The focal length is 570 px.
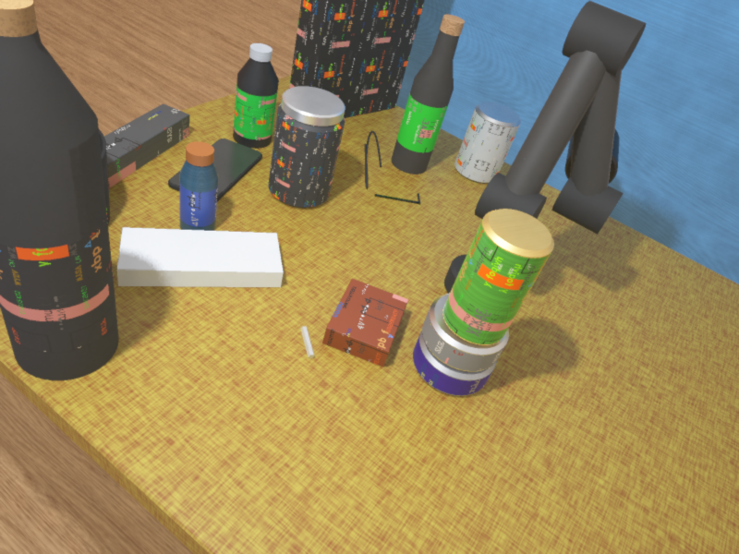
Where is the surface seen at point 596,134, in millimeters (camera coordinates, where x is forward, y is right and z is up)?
(609, 240, 151)

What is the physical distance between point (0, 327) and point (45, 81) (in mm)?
283

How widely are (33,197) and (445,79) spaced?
0.591m

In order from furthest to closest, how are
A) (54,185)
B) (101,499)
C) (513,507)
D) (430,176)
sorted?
(101,499) → (430,176) → (513,507) → (54,185)

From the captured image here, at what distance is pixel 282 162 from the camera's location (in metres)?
0.735

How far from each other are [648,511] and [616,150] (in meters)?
0.421

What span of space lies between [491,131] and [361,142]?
213 mm

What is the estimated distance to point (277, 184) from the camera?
759 millimetres

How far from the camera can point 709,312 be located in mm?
814

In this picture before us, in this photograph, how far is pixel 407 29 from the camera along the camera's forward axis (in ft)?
3.157

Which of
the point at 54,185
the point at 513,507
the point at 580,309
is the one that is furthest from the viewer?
the point at 580,309

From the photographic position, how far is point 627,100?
1014mm

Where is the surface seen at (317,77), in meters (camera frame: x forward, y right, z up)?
(0.895, -0.081, 0.311)

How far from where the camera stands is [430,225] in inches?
32.16

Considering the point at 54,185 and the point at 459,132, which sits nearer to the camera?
the point at 54,185

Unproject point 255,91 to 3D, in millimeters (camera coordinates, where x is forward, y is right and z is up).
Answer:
(802, -159, 258)

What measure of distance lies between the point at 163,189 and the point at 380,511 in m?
0.487

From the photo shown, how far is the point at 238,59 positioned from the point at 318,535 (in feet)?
8.460

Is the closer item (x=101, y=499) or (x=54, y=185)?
(x=54, y=185)

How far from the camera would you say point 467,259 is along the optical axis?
0.526 metres

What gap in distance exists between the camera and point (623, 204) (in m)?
1.102

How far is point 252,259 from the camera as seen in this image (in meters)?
0.645

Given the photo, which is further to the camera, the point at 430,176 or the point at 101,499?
the point at 101,499
